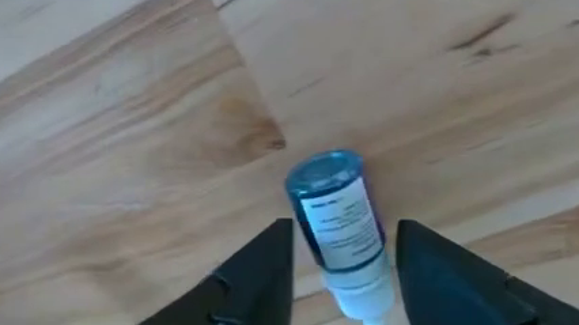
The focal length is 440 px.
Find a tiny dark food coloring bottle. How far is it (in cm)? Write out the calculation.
Position in the image: (340, 223)
Edge pixels: (312, 252), (383, 230)
Size in pixels = √((383 − 312)² + (252 − 230)²) = 74 px
Actual size ≈ 1.9 cm
Depth = focal length × actual size ÷ size in pixels = 440 × 1.9 ÷ 74 = 11.3 cm
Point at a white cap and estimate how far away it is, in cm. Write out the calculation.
Position in the image: (360, 288)
Edge pixels: (338, 305), (391, 287)
Size in pixels = √((391 − 338)² + (305 − 287)²) = 56 px
Actual size ≈ 1.4 cm
Depth = focal length × actual size ÷ size in pixels = 440 × 1.4 ÷ 56 = 11.0 cm
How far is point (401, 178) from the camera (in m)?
0.119
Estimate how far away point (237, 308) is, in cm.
6.2
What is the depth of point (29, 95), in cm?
11.0
